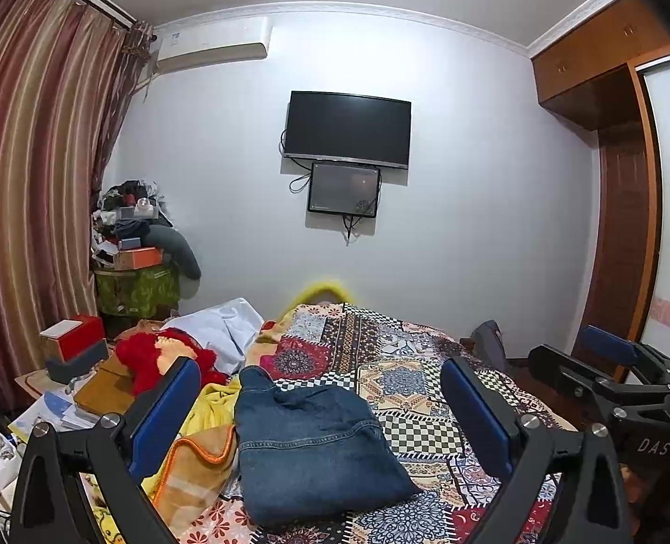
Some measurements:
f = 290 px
The range from the camera to pixel 346,244 is 176 cm.
From where the picture was taken, pixel 464,475 is about 37 cm away.
The camera's distance to pixel 325,127 comes out to 156 cm.
The image puts pixel 130,71 at a depth of 133 cm.
Comparing pixel 534,408 with pixel 313,200, the object at greater depth is pixel 313,200.
The camera is separated from pixel 223,198 by 171 cm.
